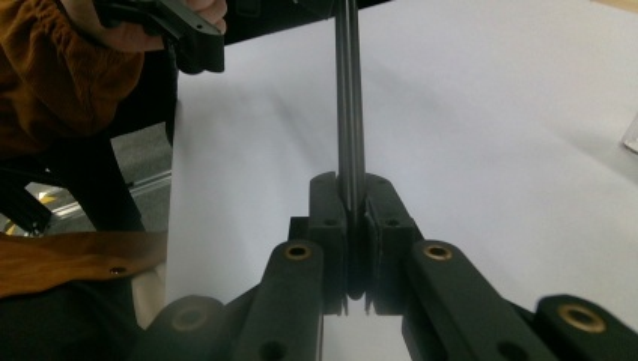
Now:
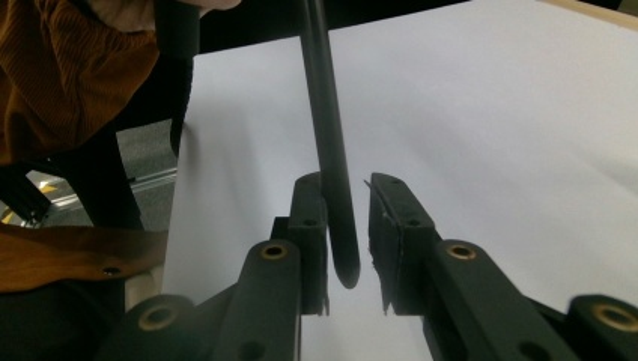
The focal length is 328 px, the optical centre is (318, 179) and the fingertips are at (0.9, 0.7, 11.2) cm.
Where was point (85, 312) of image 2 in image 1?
[96, 309]
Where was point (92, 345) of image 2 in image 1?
[106, 339]
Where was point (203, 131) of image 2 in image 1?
[195, 131]
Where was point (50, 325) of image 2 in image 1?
[65, 323]
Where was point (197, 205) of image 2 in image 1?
[194, 202]
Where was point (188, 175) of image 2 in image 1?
[183, 174]
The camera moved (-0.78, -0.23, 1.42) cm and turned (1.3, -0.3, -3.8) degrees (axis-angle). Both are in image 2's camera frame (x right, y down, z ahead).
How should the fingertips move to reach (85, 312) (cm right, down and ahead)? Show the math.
In image 1: (96, 309)
Lens distortion: small
Corrected for the turn = (96, 309) rotated by (-1.3, 0.3, 3.8) degrees = (88, 302)
Shift in y = 302 - 312 = -10 px
Pixels from centre = 302 - 179 = 123 px
Depth = (focal length * move down - pixels from centre * move ahead) / shift = (328 * (-0.23) - 123 * 1.42) / (-10) = (-75.44 - 174.66) / (-10) = -250.1 / (-10) = 25.0 cm
Right of the camera ~ -18.0 cm
Down from the camera ~ 10.3 cm
Offset = (right, down, depth) - fingertips = (-18.0, 10.3, 25.0) - (0.9, 0.7, 11.2) = (-18.9, 9.6, 13.8) cm
Between the fingers? no
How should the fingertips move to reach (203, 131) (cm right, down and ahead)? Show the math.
In image 1: (195, 131)
Lens distortion: small
Corrected for the turn = (195, 131) rotated by (-1.3, 0.3, 3.8) degrees = (201, 131)
Shift in x = 201 - 203 = -2 px, too small to triangulate
Depth by eye ~ 31.8 cm
Right of the camera = (x - centre x) * depth / focal length = (203 - 318) * 31.8 / 328 = -11.1 cm
Down from the camera = (y - centre y) * depth / focal length = (131 - 179) * 31.8 / 328 = -4.7 cm
Offset = (right, down, depth) - fingertips = (-11.1, -4.7, 31.8) - (0.9, 0.7, 11.2) = (-12.0, -5.4, 20.6) cm
Between the fingers? no
